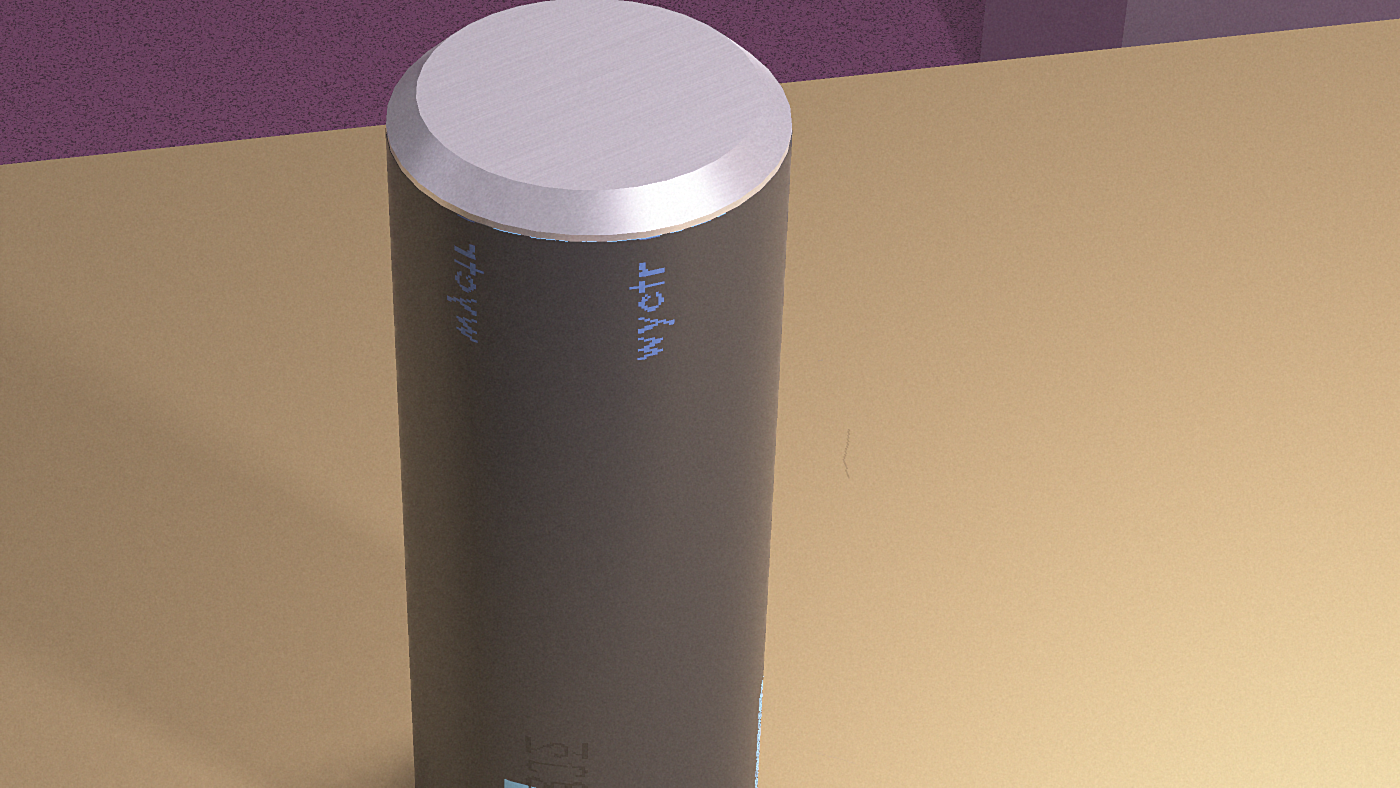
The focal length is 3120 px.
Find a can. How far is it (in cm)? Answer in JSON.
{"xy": [587, 395], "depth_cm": 40.3}
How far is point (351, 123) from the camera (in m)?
2.165
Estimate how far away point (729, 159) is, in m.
0.395
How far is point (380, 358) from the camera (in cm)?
57.6
